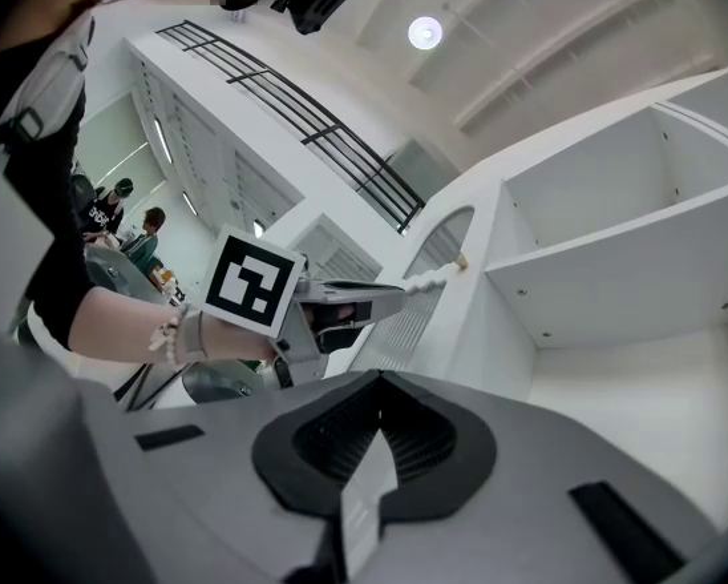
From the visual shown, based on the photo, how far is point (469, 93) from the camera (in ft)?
7.314

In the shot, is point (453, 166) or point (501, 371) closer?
point (501, 371)

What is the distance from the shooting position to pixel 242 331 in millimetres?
166

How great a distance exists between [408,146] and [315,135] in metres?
1.677

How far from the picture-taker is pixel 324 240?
92.00 inches

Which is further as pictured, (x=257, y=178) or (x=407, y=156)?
(x=407, y=156)

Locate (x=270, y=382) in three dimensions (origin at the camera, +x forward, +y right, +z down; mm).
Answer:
(195, -98, 94)

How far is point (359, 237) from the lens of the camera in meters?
1.803

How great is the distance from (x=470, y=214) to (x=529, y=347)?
0.318 metres

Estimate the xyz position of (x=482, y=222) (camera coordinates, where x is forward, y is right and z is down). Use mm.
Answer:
(330, 227, -131)

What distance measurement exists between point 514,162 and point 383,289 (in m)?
1.453

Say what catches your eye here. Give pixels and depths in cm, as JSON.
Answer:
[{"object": "knob", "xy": [462, 261], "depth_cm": 28.5}]

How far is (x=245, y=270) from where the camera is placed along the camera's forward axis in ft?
0.408

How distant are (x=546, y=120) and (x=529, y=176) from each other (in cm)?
388.7

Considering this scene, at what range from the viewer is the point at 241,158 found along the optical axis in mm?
2122

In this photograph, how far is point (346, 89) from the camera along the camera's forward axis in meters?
2.341

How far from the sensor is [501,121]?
231.1cm

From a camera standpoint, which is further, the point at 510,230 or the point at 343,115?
the point at 343,115
